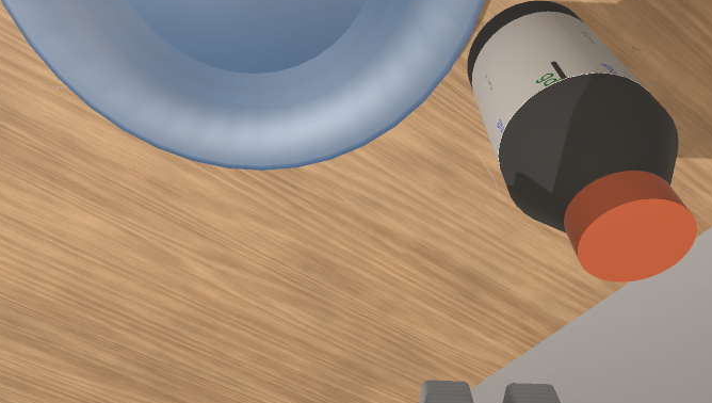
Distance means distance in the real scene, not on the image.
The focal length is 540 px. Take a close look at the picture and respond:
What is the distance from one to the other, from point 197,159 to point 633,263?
7.56 inches

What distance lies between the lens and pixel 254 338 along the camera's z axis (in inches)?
14.83

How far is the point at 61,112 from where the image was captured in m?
0.271

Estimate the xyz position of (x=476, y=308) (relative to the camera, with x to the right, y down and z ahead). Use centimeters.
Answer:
(7.8, 6.9, 35.3)

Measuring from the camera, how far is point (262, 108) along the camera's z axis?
25.7 cm

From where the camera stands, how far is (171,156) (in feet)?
0.939

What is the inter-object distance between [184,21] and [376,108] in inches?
3.72

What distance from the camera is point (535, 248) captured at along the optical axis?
322 millimetres

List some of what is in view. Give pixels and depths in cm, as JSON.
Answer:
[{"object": "bottle", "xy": [580, 141], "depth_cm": 16.2}]

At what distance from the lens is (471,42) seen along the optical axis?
24.8 cm

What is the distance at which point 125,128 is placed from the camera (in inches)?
9.92

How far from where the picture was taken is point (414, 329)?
14.46 inches

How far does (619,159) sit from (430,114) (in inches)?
4.85

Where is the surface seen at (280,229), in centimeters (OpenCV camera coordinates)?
(-4.4, 1.7, 31.6)

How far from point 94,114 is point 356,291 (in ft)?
0.608
